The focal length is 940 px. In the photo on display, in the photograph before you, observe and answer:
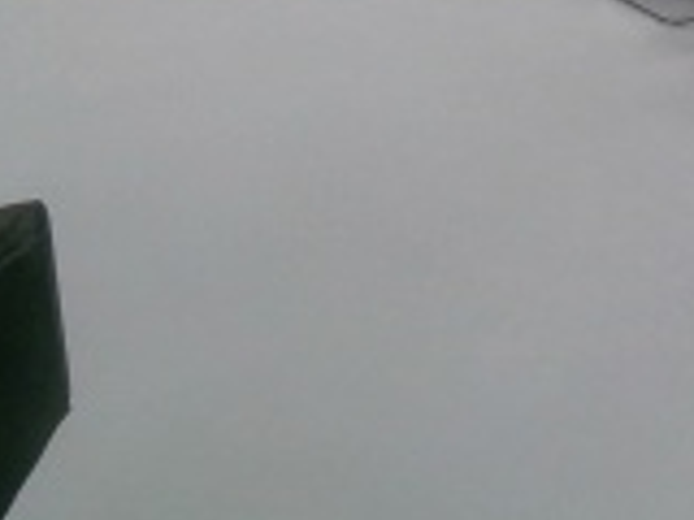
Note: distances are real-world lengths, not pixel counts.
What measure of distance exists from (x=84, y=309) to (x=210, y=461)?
63mm

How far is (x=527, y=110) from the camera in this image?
1.139 feet

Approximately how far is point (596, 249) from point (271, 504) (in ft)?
0.425

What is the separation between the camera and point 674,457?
0.221 m

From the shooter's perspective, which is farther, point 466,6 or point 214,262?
point 466,6

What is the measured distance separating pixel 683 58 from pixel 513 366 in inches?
8.24

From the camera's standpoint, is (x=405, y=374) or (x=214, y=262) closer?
(x=405, y=374)

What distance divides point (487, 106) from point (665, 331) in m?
0.128

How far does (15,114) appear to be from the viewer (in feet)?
1.090

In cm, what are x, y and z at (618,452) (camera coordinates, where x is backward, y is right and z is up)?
(-22.1, 6.4, -4.5)

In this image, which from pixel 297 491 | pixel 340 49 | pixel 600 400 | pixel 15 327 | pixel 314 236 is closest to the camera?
pixel 15 327

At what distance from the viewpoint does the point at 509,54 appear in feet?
1.260

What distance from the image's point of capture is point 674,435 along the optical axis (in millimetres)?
226

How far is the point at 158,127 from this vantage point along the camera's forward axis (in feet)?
1.078

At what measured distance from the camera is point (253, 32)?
1.285 feet

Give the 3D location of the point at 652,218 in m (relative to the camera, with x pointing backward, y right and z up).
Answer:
(-0.295, 0.097, 0.013)

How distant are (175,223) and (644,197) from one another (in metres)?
0.150

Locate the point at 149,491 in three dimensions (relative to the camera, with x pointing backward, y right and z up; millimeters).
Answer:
(-210, -42, -49)

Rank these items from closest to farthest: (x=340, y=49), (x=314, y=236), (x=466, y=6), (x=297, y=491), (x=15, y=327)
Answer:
(x=15, y=327) < (x=297, y=491) < (x=314, y=236) < (x=340, y=49) < (x=466, y=6)

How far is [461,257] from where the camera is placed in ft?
0.910

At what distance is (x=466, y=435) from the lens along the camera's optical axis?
0.225m

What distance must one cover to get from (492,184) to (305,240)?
2.69 inches

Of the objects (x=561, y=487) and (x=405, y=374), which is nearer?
(x=561, y=487)
